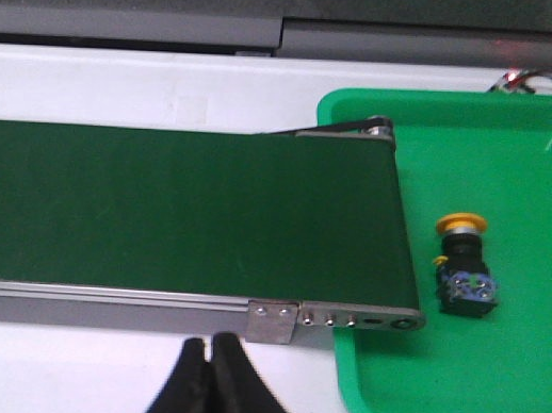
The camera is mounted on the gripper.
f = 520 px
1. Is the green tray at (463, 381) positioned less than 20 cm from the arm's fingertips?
no
